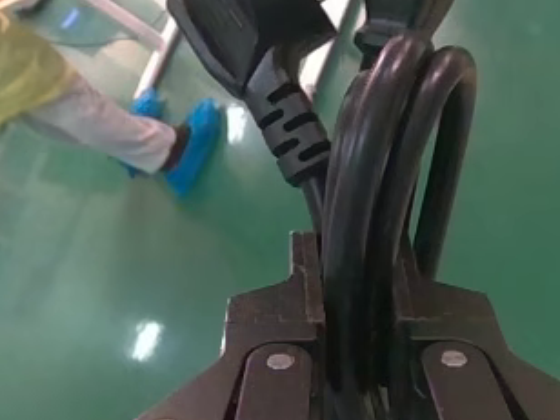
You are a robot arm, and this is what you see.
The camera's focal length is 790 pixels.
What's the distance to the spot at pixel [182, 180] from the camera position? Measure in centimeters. Approximately 239.3 centimeters.
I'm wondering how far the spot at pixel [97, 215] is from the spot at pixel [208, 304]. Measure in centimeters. Roughly 73.4 centimeters.
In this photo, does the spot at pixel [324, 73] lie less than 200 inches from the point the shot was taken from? yes
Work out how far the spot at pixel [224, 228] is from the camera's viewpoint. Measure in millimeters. Somewhere near 2169 millimeters.
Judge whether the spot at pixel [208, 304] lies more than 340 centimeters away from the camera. no
